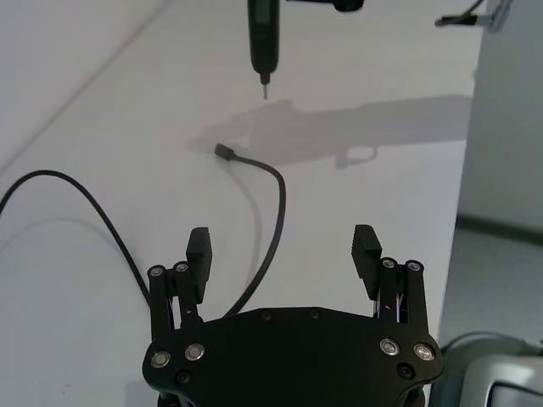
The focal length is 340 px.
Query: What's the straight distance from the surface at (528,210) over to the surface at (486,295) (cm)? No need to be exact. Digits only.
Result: 30
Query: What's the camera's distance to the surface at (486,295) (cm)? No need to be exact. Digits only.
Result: 106
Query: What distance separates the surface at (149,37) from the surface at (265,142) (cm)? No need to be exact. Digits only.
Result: 42
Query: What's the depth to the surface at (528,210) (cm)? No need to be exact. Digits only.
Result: 106
